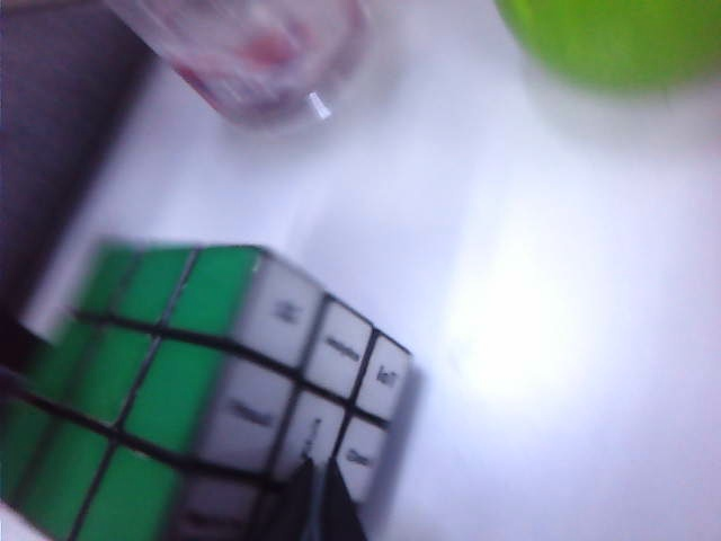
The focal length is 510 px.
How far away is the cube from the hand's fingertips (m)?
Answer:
Approximately 0.030 metres.
